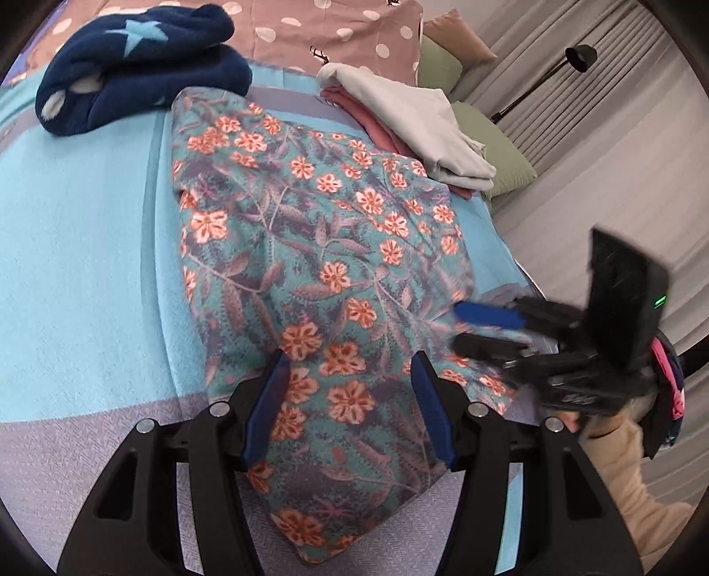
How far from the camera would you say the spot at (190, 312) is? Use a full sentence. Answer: The spot at (190, 312) sits 10.6cm from the camera.
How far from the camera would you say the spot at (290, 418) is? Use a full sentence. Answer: The spot at (290, 418) sits 9.9cm from the camera.
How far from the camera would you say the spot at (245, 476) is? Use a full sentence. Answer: The spot at (245, 476) sits 8.3cm from the camera.
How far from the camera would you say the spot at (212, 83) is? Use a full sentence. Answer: The spot at (212, 83) sits 16.4cm from the camera.
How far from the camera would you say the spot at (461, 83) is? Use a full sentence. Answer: The spot at (461, 83) sits 111.4cm from the camera.
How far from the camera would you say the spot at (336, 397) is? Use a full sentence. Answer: The spot at (336, 397) sits 11.4cm from the camera.
